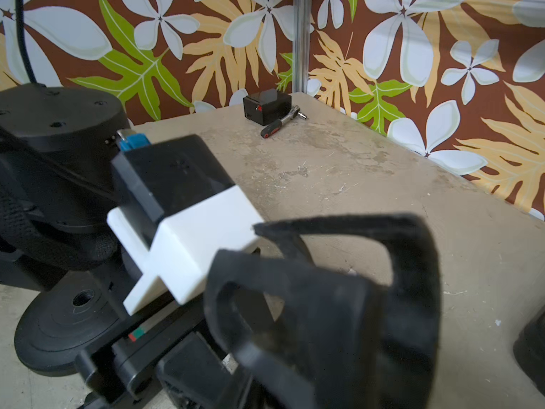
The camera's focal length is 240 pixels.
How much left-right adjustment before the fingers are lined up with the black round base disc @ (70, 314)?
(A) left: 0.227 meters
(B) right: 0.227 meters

A

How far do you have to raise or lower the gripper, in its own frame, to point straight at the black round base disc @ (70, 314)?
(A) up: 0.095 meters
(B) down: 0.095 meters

B

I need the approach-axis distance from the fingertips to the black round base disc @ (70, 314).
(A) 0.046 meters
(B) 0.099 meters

B

